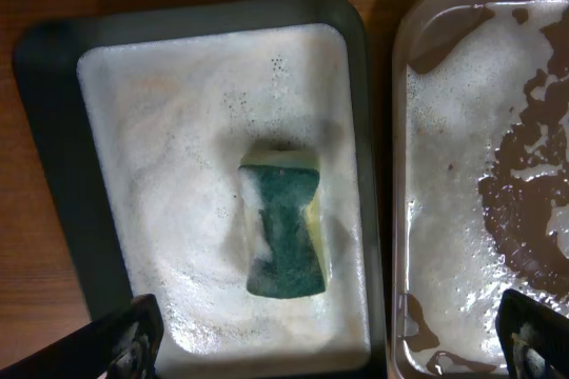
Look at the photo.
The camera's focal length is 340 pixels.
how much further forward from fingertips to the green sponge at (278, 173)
0.117 metres more.
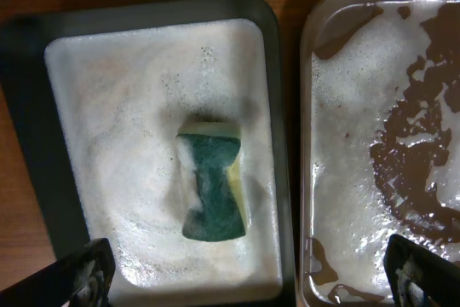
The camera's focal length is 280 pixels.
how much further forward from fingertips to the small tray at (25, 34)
0.138 metres more.
